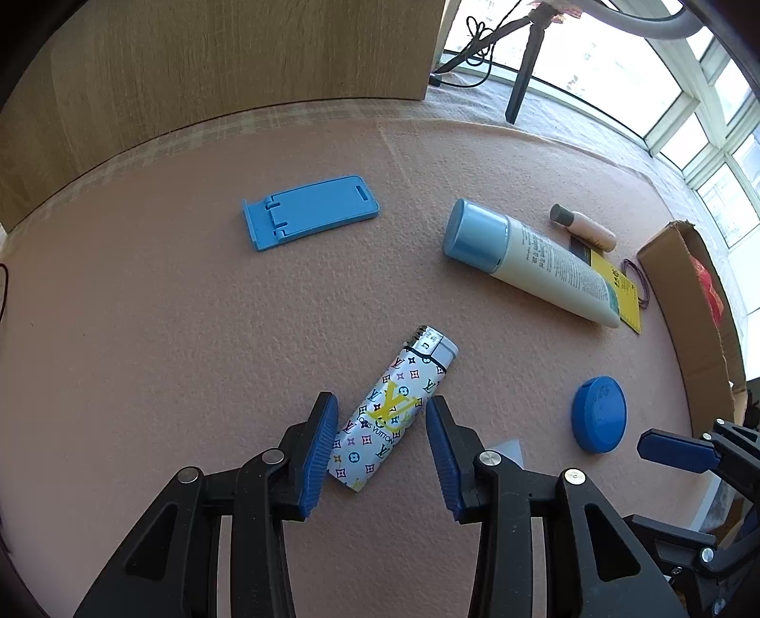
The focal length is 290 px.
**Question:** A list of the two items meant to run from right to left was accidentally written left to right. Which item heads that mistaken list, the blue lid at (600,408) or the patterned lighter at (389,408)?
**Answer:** The patterned lighter.

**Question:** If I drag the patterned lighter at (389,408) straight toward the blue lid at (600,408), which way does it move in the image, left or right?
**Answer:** Right.

